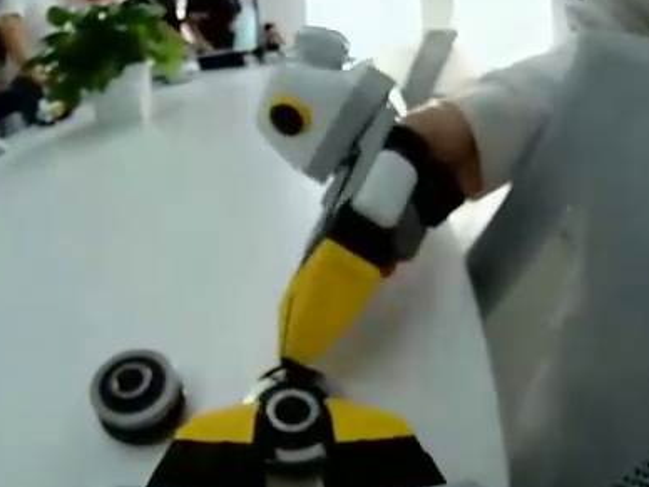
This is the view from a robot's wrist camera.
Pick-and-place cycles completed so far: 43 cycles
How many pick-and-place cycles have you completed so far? I have completed 43 cycles so far.
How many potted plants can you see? One
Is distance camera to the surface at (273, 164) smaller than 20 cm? nope
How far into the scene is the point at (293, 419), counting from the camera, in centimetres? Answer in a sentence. I'd say 12.5 cm.
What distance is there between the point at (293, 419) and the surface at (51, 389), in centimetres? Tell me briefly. Around 12.8 cm.
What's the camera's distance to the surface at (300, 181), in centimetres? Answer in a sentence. The camera is 35.2 cm from the surface at (300, 181).
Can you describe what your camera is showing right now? A person's arm reaches in with a yellow, black and grey device over a white table, where a round black and grey object lies near a black and yellow gripper, with a potted plant in the background.
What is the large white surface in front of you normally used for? Putting things on, as a table
